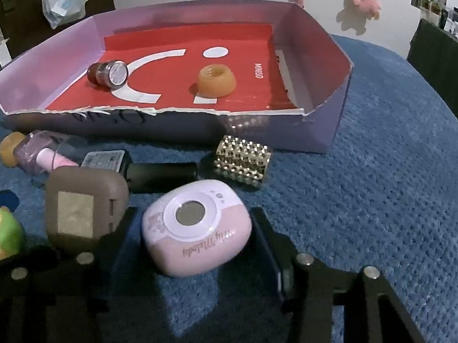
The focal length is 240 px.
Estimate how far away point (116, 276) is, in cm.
7.4
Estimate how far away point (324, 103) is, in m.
0.12
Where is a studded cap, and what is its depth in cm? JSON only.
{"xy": [243, 162], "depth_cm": 13.0}
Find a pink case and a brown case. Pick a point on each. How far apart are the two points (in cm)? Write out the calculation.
Pink case: at (196, 233), depth ≈ 9.8 cm
Brown case: at (84, 209), depth ≈ 10.5 cm
Offset in the image plane ≈ 5.4 cm
Depth offset = 10.5 - 9.8 = 0.7 cm
Distance = √(offset in the image plane² + depth offset²) = √(5.4² + 0.7²) = 5.4 cm
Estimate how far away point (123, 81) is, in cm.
25.1
